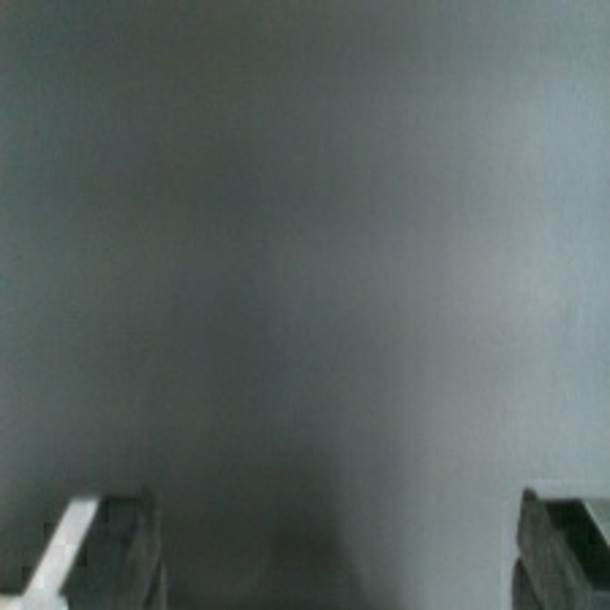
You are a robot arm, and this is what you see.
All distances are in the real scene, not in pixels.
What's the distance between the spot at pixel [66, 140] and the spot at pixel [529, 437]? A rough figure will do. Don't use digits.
eighteen centimetres
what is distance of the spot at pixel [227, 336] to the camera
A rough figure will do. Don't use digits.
fifteen centimetres
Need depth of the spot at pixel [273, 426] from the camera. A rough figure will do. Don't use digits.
fifteen centimetres
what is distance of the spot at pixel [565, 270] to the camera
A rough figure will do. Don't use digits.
fifteen centimetres
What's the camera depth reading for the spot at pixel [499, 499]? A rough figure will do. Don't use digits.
fifteen centimetres
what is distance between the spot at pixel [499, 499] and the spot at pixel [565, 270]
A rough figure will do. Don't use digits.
five centimetres
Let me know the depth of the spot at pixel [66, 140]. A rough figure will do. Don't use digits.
fifteen centimetres
